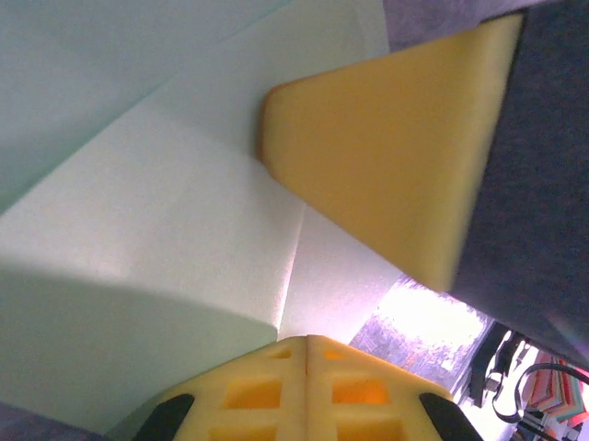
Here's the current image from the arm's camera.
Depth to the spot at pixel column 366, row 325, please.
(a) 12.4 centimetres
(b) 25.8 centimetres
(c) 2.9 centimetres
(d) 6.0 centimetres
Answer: (a) 12.4 centimetres
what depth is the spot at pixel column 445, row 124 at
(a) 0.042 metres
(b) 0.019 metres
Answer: (a) 0.042 metres
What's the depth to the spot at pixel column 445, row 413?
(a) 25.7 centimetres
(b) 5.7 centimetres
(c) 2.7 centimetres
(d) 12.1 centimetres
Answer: (b) 5.7 centimetres
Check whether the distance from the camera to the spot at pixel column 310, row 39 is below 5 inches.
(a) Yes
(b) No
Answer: (a) Yes
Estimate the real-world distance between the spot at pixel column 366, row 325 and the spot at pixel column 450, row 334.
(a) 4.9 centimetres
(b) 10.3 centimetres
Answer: (b) 10.3 centimetres
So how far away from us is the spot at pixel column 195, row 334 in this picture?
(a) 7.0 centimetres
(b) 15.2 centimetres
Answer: (a) 7.0 centimetres
